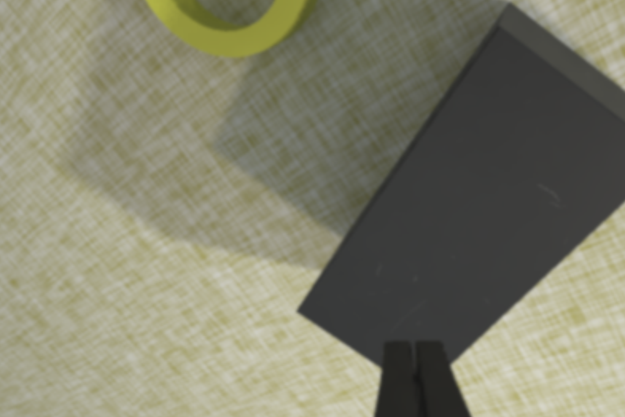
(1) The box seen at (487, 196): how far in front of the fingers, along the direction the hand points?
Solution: 102 millimetres
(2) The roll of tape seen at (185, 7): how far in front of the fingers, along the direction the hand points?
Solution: 225 millimetres
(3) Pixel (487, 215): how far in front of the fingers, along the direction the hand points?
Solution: 102 millimetres
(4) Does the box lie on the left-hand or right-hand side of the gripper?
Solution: right
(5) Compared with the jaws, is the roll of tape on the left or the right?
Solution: left
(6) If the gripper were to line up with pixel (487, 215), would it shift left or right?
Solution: right
